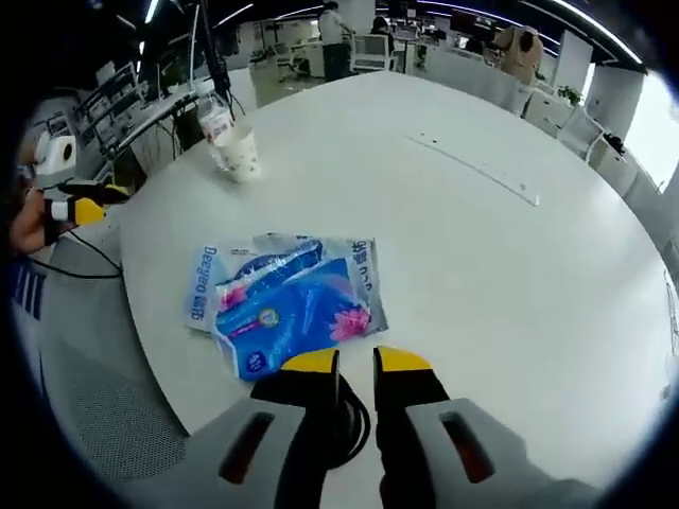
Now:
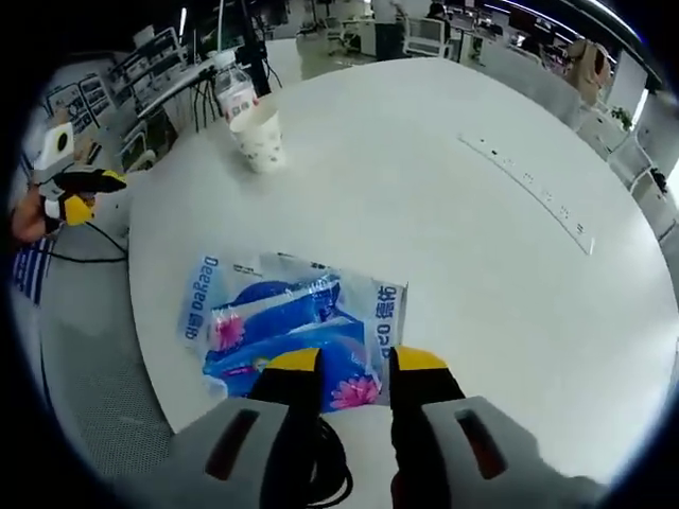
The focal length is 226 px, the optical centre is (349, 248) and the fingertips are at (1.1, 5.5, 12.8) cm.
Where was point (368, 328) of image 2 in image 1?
[349, 263]
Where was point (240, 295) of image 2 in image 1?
[240, 271]
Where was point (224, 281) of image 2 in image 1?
[223, 264]
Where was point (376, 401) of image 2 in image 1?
[368, 328]
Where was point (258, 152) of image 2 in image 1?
[240, 163]
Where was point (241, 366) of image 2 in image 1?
[248, 322]
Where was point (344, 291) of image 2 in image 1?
[325, 251]
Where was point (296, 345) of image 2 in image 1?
[293, 293]
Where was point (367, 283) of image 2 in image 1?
[342, 243]
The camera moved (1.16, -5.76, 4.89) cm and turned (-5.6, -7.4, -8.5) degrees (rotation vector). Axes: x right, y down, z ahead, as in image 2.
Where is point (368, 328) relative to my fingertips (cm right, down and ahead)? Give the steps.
Match in image 1: (349, 263)
Lens distortion: small
With the camera's turn undone = (349, 263) rotated by (5.6, 7.4, 8.5) degrees = (378, 243)
Parallax in y = 243 - 328 = -85 px
Pixels from centre = 243 - 248 = -5 px
Depth = (focal length * move down - pixels from centre * move ahead) / parallax = (226 * (-5.76) - (-5) * 4.89) / (-85) = (-1301.76 - (-24.45)) / (-85) = -1277.31 / (-85) = 15.0 cm
Right of the camera ~ 1.3 cm
Down from the camera ~ 5.6 cm
Offset = (right, down, depth) - fingertips = (1.3, 5.6, 15.0) - (1.1, 5.5, 12.8) = (0.2, 0.1, 2.2) cm
Is that point where the fingertips would close? no
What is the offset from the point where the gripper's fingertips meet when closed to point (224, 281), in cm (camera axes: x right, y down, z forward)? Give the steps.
Match in image 1: (223, 264)
Lens distortion: too large to triangulate
Depth ~ 19.8 cm
Right of the camera ~ -12.5 cm
Down from the camera ~ 3.3 cm
Offset = (right, down, depth) - fingertips = (-12.5, 3.3, 19.8) - (1.1, 5.5, 12.8) = (-13.6, -2.2, 7.0) cm
Is that point where the fingertips would close? no
